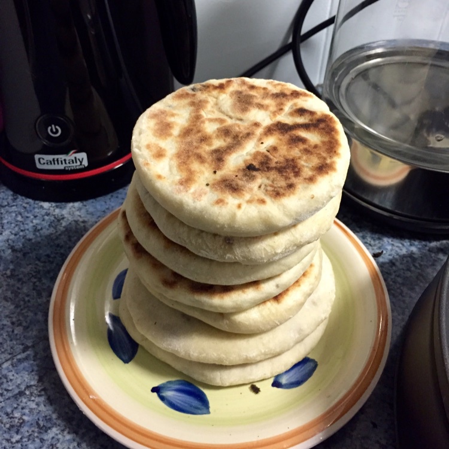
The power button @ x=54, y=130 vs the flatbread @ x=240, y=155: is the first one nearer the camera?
no
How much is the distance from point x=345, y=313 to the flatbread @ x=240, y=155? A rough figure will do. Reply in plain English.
A string stretched from point x=345, y=313 to the flatbread @ x=240, y=155 would measure 13 cm.
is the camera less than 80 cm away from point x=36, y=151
yes
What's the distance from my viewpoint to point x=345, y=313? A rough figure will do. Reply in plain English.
Measured from the camera, point x=345, y=313 is 43 cm away.
